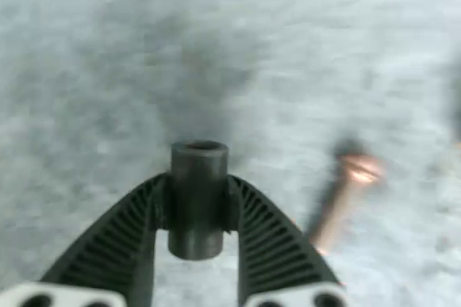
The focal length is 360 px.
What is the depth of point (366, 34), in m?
0.174
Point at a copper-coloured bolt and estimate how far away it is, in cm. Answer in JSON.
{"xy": [346, 200], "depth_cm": 16.2}
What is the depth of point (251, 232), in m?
0.099
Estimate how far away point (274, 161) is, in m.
0.163
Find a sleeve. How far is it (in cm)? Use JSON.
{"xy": [200, 168], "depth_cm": 11.4}
